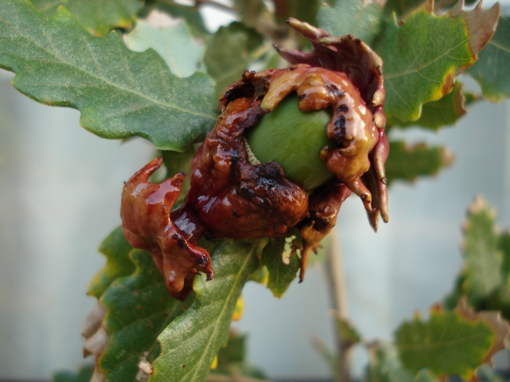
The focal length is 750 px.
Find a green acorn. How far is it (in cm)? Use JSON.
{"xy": [293, 142], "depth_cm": 11.0}
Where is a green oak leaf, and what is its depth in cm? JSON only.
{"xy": [206, 316], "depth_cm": 11.8}
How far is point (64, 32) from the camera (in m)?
0.121
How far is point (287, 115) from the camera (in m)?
0.110
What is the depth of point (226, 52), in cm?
17.4
